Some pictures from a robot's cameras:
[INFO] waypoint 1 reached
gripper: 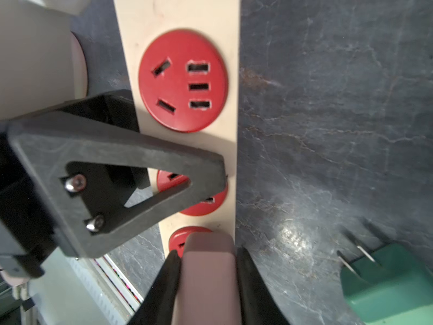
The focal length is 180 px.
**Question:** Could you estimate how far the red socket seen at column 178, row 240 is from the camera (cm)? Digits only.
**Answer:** 10.0

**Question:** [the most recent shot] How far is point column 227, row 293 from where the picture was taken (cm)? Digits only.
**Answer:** 7.2

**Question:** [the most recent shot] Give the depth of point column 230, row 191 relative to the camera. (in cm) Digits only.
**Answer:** 9.0

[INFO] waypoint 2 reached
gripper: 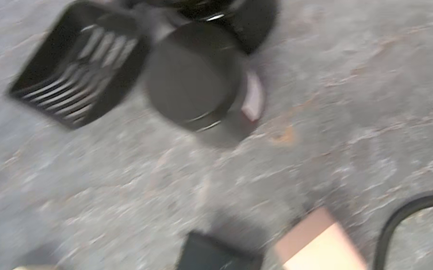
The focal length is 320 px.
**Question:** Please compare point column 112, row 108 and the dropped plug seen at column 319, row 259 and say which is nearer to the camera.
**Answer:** dropped plug seen at column 319, row 259

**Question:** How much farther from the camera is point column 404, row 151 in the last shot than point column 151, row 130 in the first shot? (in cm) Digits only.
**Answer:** 13.3

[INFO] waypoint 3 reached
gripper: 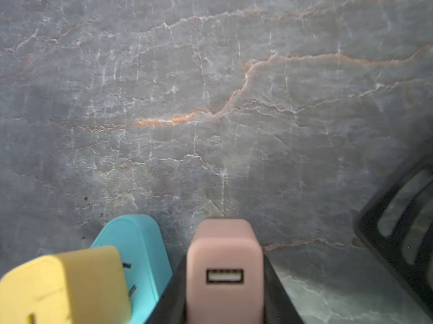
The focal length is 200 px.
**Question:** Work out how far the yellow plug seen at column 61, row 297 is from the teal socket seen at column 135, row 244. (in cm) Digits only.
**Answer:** 4.4

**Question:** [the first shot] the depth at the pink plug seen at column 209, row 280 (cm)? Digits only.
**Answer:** 7.4

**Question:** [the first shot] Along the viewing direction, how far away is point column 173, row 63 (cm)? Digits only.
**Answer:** 6.3

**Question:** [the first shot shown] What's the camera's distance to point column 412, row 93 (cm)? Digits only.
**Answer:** 10.3

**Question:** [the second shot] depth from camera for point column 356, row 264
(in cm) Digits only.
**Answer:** 17.9

